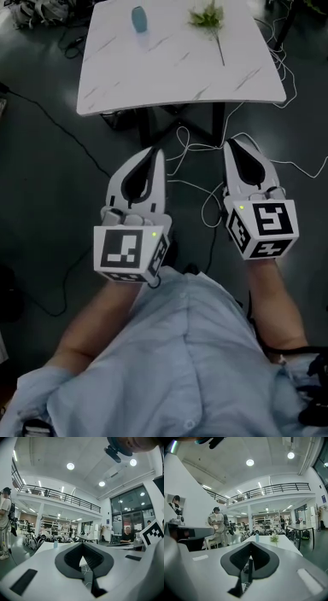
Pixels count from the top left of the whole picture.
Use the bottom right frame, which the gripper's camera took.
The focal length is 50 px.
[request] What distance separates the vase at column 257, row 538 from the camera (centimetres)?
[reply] It's 68.3 centimetres away.
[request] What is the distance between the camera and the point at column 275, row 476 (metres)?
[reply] Its depth is about 2.823 metres.
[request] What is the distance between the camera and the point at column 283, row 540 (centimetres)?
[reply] The depth is 55.9 centimetres.
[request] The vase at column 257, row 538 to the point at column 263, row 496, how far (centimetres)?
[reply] About 312.7 centimetres.
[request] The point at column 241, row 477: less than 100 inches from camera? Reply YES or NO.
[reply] NO
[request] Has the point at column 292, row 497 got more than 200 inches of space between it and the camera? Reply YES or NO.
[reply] NO
